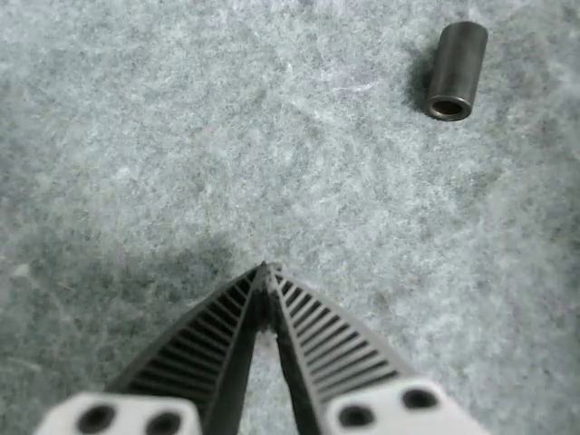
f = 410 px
Question: In this image, which is closer: the spot at (52,31) or the spot at (240,265)?
Answer: The spot at (240,265)

Question: Along the viewing direction, how far away is the spot at (142,415) (mm)? A rough figure will do.
Answer: 71 mm

Question: depth of the spot at (153,196)
Answer in mm. A rough figure will do.
Answer: 156 mm

Question: Distance, the spot at (142,415) to the spot at (541,265) (mm)? A rough figure will do.
Answer: 141 mm

Question: Could you estimate how far the spot at (34,403) is from the camera (mm)? A rough figure will do.
Answer: 141 mm

Question: Tell me the distance from the viewpoint to the spot at (156,45). Answer in mm. A rough figure will do.
Answer: 170 mm

